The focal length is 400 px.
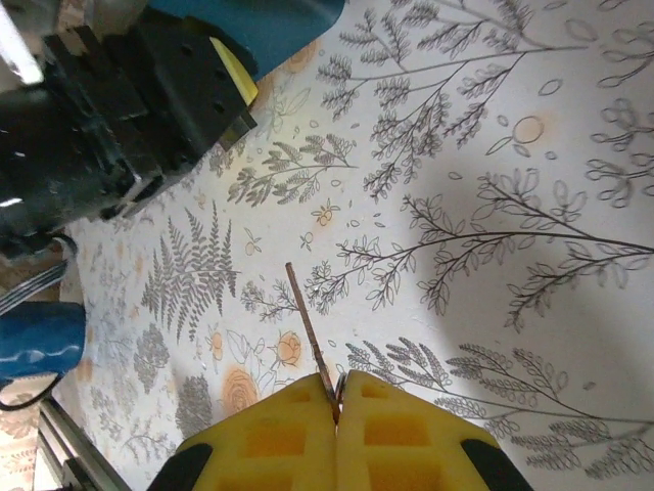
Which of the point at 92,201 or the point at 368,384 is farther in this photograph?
the point at 92,201

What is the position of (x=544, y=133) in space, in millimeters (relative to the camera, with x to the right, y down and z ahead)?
(67, -35, 124)

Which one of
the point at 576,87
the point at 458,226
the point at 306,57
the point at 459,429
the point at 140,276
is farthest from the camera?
the point at 140,276

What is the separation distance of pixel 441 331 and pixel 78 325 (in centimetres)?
47.4

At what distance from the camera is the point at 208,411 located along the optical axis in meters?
0.257

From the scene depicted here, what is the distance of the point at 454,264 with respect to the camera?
0.468 ft

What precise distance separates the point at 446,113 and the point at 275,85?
119 mm

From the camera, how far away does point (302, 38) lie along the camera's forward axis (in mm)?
207

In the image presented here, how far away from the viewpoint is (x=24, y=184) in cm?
13.7

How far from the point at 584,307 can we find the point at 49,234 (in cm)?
19.4

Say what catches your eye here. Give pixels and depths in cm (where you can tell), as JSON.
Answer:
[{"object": "key", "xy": [309, 329]}, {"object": "leaf-printed cloth", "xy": [491, 153], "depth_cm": 13.6}]

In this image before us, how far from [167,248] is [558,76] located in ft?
0.955

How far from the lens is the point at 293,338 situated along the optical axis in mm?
202

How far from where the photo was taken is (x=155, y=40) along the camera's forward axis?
0.545 ft

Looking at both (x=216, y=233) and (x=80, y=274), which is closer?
(x=216, y=233)

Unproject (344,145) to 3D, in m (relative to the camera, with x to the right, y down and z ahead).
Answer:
(0.007, -0.046, 0.187)

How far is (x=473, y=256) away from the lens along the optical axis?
0.452ft

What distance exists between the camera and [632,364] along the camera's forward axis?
104 mm
